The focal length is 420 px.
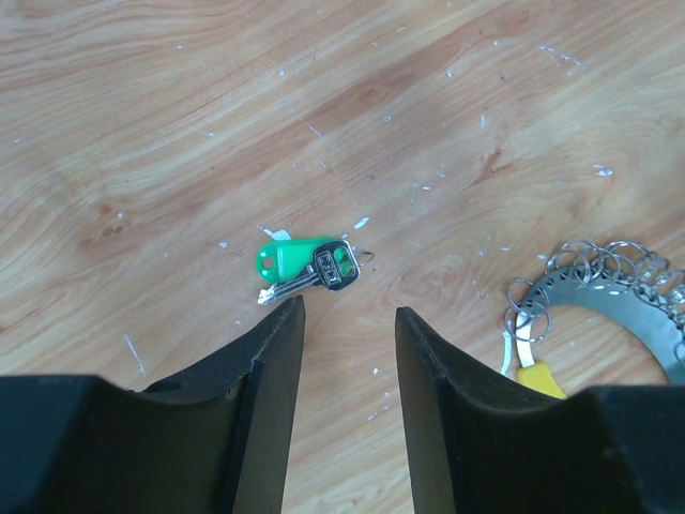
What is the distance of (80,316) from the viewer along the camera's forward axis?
20.5 centimetres

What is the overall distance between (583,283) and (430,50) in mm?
149

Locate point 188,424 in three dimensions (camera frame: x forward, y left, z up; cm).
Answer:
(4.8, 1.8, -1.9)

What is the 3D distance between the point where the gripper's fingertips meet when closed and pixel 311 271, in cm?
6.6

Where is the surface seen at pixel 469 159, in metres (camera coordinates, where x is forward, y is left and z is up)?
(0.218, -0.063, 0.053)

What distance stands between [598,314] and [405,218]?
0.124 m

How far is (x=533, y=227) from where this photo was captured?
0.225 m

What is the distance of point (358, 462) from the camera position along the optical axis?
227mm

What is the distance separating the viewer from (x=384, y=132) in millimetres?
213

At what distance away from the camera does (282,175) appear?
0.686 feet

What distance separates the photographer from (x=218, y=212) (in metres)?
0.208

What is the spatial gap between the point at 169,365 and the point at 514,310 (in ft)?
0.606

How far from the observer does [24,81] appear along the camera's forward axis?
0.634 ft

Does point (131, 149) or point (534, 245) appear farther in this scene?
point (534, 245)

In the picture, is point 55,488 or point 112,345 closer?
point 55,488

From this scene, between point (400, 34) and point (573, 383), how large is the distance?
21.2 cm

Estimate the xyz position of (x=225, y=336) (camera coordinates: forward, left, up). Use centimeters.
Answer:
(21.4, 6.3, -3.9)

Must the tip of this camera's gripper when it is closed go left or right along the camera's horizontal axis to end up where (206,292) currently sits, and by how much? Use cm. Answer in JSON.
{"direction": "left", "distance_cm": 7.1}

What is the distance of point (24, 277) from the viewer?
201mm

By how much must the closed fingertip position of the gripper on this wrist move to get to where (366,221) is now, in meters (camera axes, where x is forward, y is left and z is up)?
(0.066, -0.010, 0.039)

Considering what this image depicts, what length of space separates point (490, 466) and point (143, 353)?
7.82 inches

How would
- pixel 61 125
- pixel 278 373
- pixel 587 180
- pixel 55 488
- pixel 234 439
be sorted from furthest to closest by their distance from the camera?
pixel 587 180, pixel 61 125, pixel 278 373, pixel 234 439, pixel 55 488

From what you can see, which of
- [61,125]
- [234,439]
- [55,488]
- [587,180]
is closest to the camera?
[55,488]

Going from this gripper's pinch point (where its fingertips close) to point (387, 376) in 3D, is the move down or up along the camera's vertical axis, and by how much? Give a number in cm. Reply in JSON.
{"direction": "down", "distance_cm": 4.3}

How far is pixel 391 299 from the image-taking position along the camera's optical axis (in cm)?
22.1

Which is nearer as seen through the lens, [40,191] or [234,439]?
[234,439]
